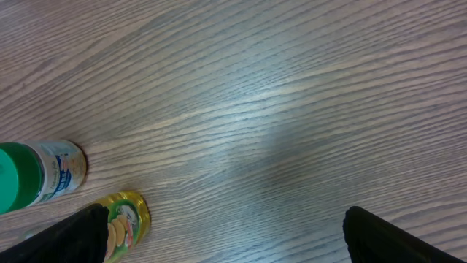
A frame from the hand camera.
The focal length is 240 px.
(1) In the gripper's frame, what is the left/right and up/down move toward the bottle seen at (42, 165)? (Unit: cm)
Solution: You'd move 18.6 cm to the left and 5.5 cm down.
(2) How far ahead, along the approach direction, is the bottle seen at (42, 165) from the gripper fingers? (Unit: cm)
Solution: Close to 12.1 cm.
